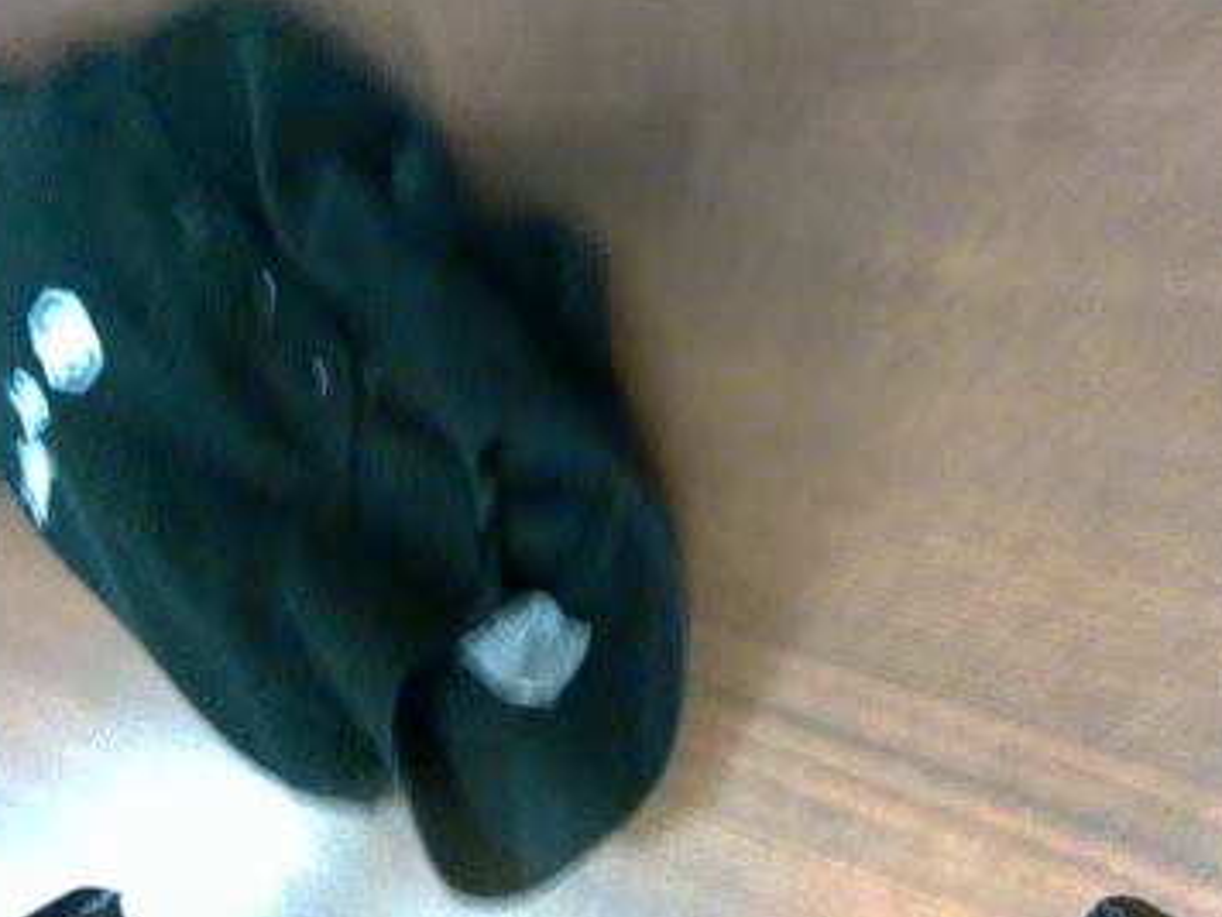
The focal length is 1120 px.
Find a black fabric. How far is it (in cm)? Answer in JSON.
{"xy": [348, 458], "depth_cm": 33.8}
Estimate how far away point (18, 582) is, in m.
0.47
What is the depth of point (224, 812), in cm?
39.9
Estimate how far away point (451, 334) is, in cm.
30.6
